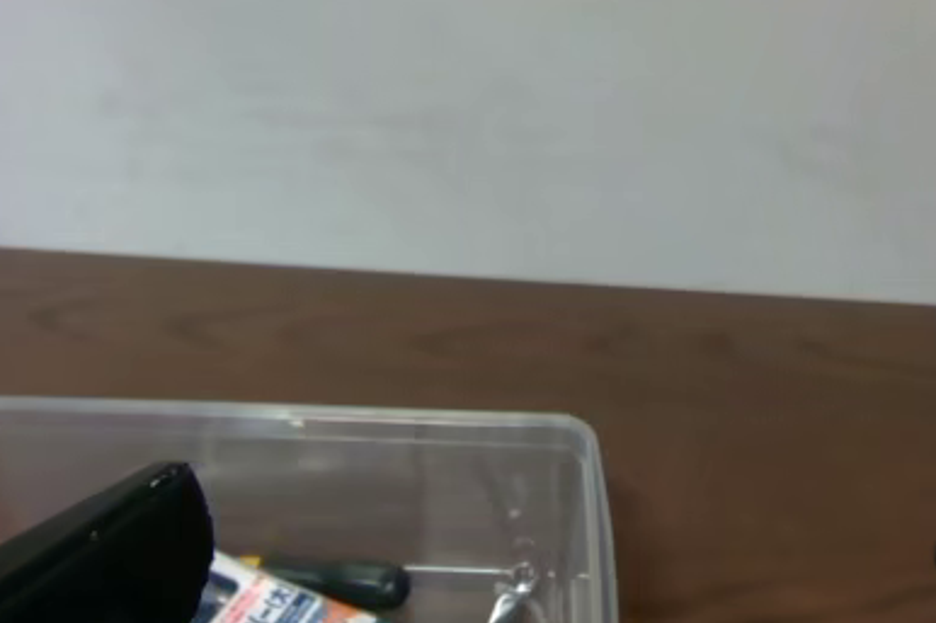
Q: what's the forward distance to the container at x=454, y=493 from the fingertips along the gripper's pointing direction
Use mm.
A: ~231 millimetres
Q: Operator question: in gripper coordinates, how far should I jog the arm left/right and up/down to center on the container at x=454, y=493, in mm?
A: left by 55 millimetres / down by 208 millimetres
